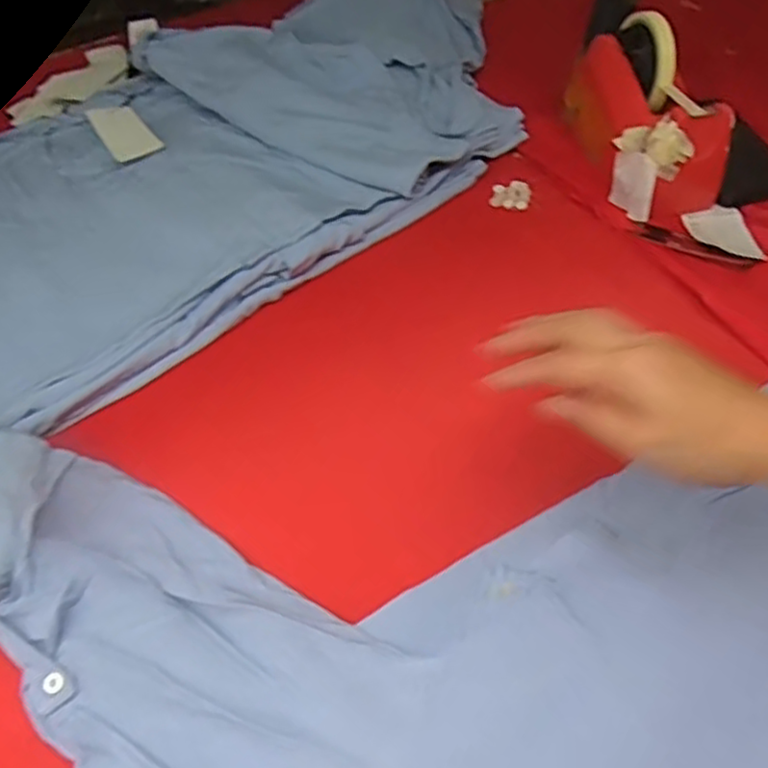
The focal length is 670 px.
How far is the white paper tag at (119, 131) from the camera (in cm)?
68.1
